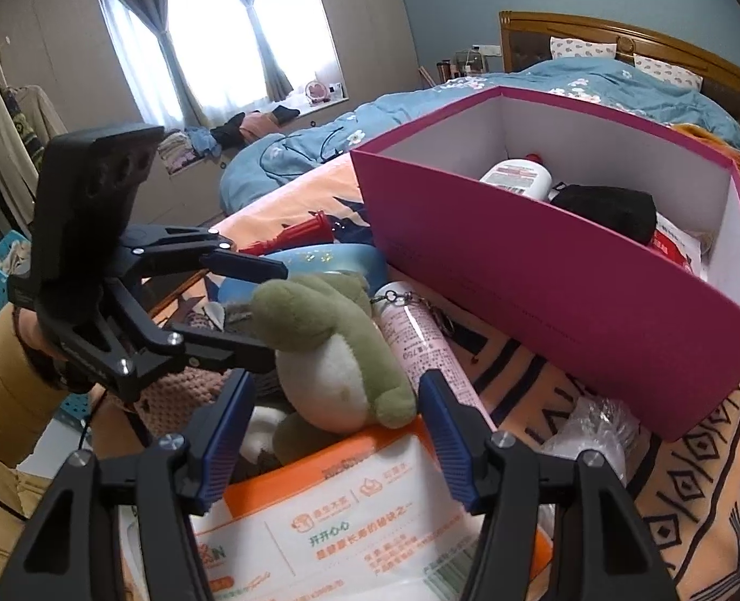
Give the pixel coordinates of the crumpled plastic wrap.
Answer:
x=597, y=434
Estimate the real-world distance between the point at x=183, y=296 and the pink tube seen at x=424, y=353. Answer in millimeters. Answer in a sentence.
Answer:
Taking depth into account, the point at x=183, y=296 and the pink tube seen at x=424, y=353 are 279 mm apart.
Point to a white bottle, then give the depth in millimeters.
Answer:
x=518, y=175, 292 mm
